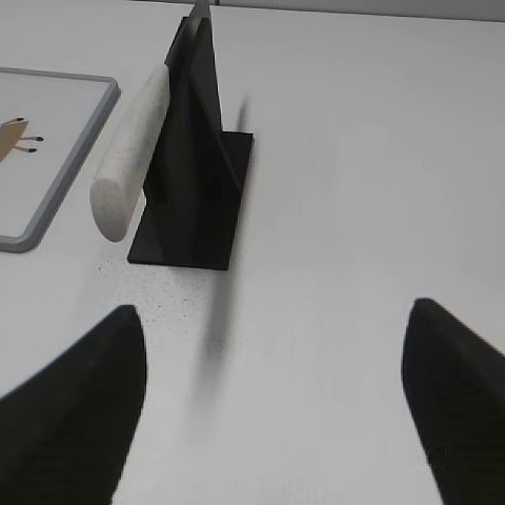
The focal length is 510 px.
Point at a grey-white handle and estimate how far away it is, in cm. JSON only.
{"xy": [118, 181], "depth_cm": 25.1}
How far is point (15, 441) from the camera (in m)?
0.068
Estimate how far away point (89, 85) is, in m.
0.532
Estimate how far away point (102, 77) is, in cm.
54.0
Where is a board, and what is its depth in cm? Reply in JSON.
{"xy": [22, 128], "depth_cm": 49.0}
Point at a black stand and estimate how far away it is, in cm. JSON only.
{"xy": [193, 188], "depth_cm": 38.7}
